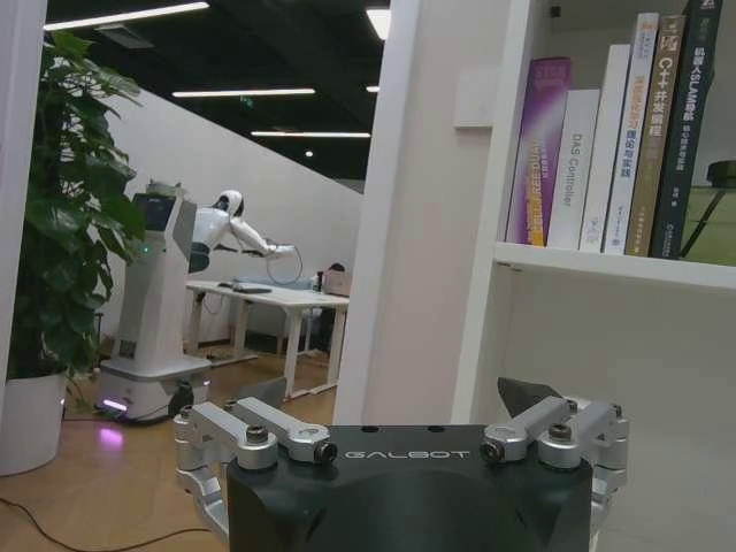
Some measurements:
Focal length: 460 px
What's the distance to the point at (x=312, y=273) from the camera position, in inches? Around 205.0 inches
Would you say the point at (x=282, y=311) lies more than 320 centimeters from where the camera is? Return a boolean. True
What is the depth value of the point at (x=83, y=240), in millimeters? Around 1929 millimeters
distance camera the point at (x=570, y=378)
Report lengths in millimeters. Around 622 millimeters
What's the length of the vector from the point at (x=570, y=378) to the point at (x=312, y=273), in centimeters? Around 468.0 centimeters
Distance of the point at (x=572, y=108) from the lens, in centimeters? Around 46.5 centimeters
